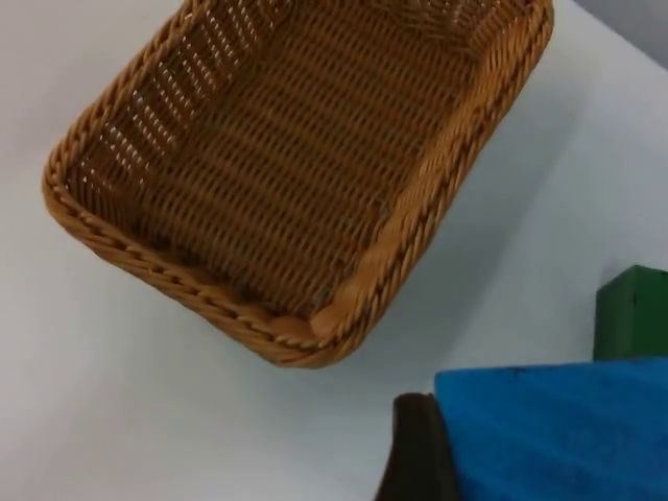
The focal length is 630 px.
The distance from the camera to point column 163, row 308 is 38.1 centimeters.
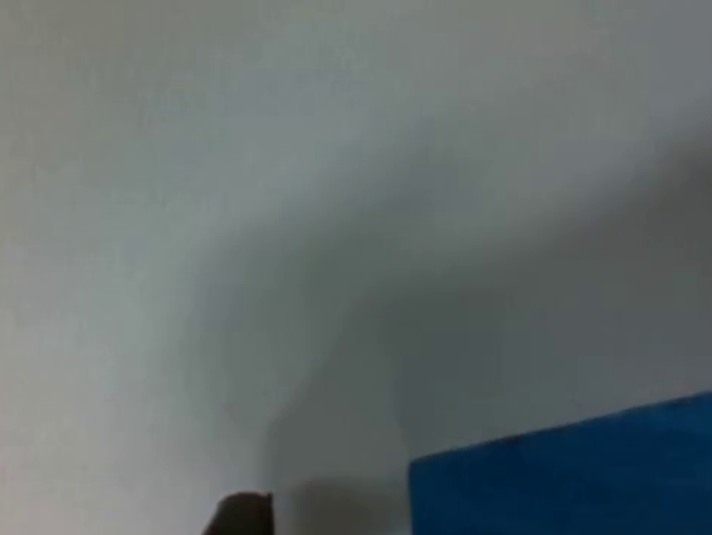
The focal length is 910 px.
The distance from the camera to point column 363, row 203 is 11.4 centimeters.
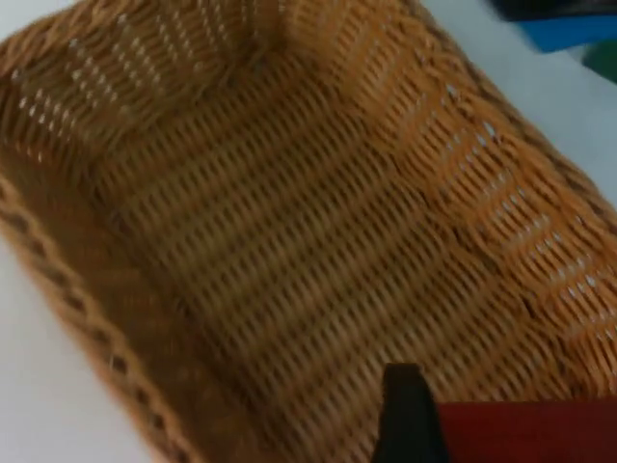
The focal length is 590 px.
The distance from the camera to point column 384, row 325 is 27.1 centimeters.
